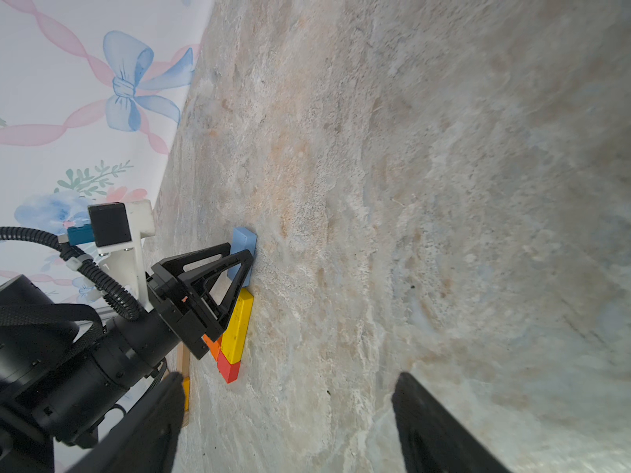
How far away from the viewer does pixel (494,91) sit?
(A) 29.2 centimeters (B) 54.8 centimeters (C) 15.5 centimeters
C
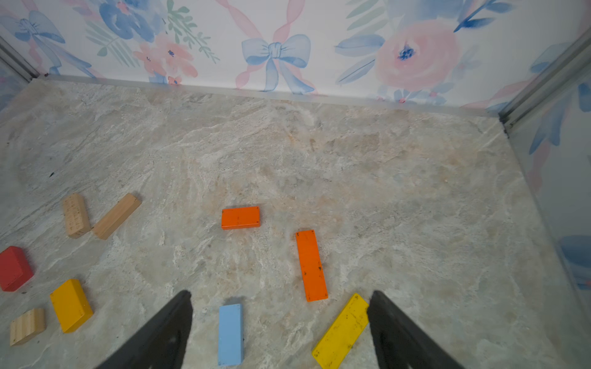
How far away from the viewer does pixel (409,271) sit?
(A) 55.7 centimeters (B) 31.0 centimeters
B
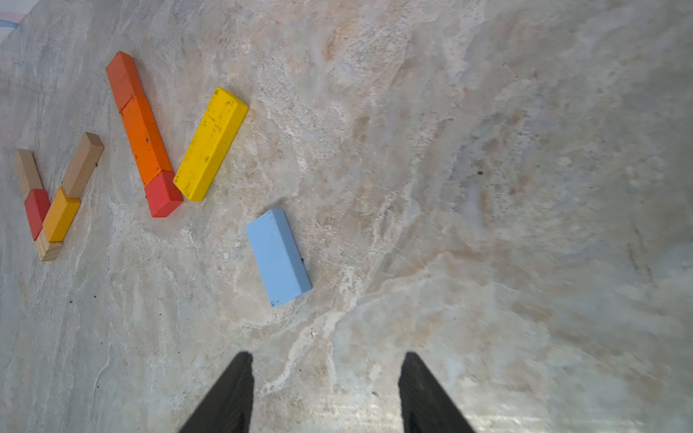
How far away from the viewer does pixel (659,68) sit?
(A) 15.0 centimeters (B) 8.0 centimeters
A
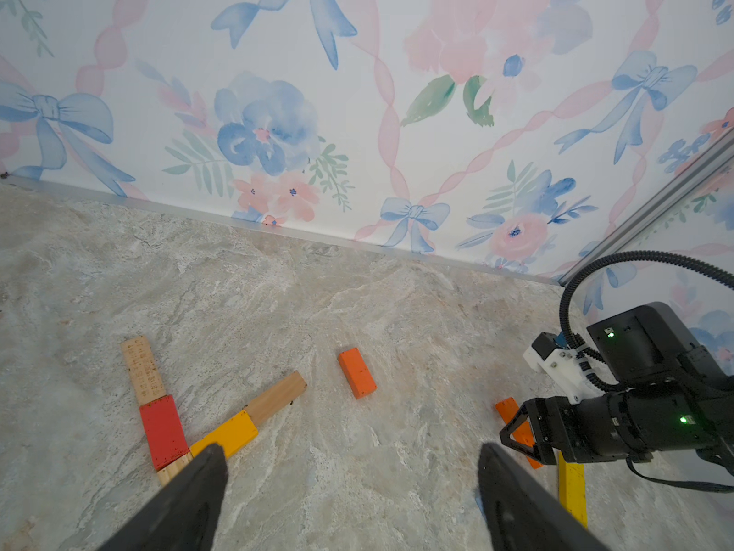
How far away from the viewer does pixel (498,120) sit?
(A) 167.1 centimeters (B) 299.9 centimeters (C) 93.1 centimeters (D) 51.8 centimeters
D
